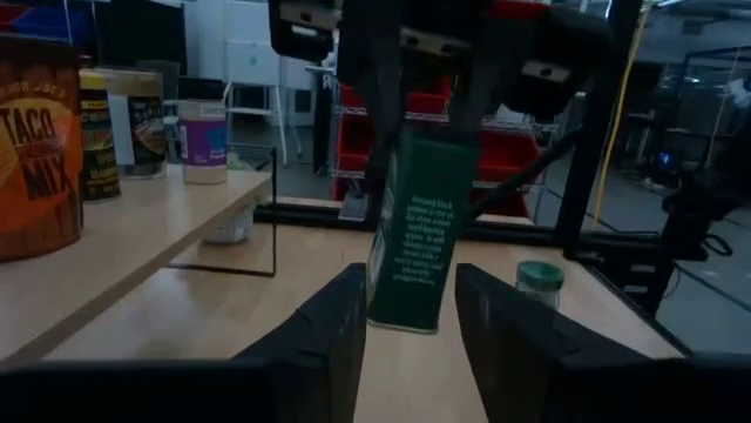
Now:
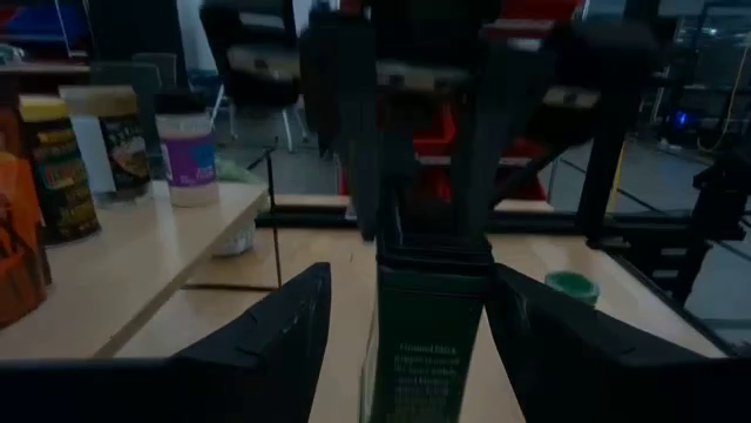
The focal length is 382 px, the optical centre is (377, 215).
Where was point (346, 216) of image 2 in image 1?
[339, 217]
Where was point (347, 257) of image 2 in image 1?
[339, 254]
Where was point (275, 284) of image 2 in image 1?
[269, 271]
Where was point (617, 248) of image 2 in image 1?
[591, 261]
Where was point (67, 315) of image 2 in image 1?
[100, 249]
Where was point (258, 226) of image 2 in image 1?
[256, 220]
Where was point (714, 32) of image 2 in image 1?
[696, 81]
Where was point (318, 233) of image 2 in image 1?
[312, 230]
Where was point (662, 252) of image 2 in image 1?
[632, 267]
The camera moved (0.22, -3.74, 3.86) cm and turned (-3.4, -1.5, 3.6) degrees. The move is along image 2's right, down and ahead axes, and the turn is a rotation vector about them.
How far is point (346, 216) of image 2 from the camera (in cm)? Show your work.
In image 1: (339, 217)
Lens distortion: small
Without the rotation = (339, 217) rotated by (3.4, 1.5, -3.6) degrees = (349, 196)
Parallax in y = 196 - 216 = -20 px
Pixels from centre = 196 - 215 = -19 px
Depth = (focal length * move down - pixels from centre * move ahead) / parallax = (382 * (-3.74) - (-19) * 3.86) / (-20) = (-1428.68 - (-73.34)) / (-20) = -1355.34 / (-20) = 67.8 cm
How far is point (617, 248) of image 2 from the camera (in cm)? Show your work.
In image 1: (591, 261)
Lens distortion: small
Without the rotation = (591, 261) rotated by (3.4, 1.5, -3.6) degrees = (605, 225)
Parallax in y = 225 - 248 = -23 px
Pixels from centre = 225 - 215 = 10 px
Depth = (focal length * move down - pixels from centre * move ahead) / parallax = (382 * (-3.74) - 10 * 3.86) / (-23) = (-1428.68 - 38.6) / (-23) = -1467.28 / (-23) = 63.8 cm
